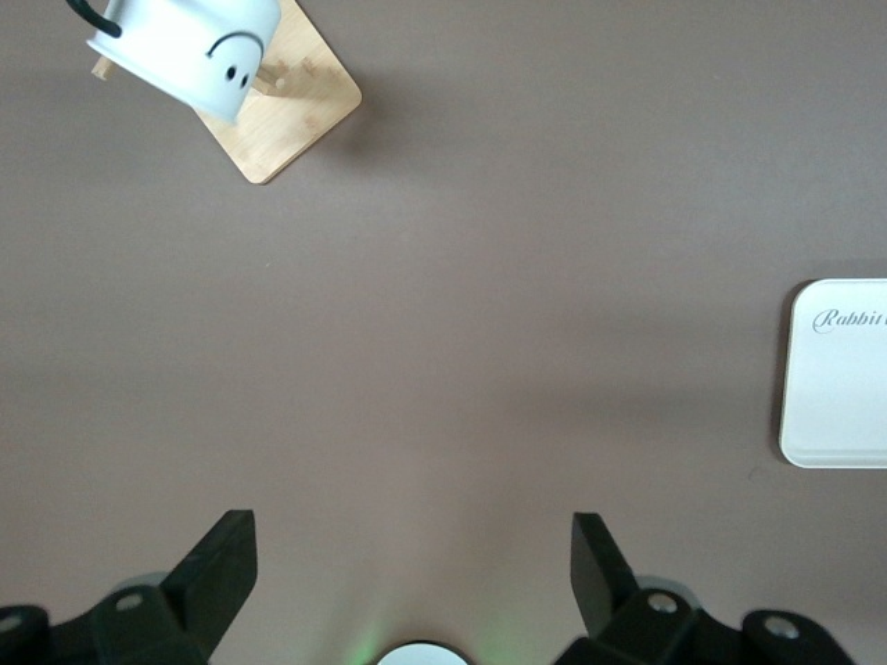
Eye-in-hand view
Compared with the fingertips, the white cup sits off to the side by 139 millimetres to the left.
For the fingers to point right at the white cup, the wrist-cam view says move up.
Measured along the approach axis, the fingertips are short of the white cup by 175 millimetres.
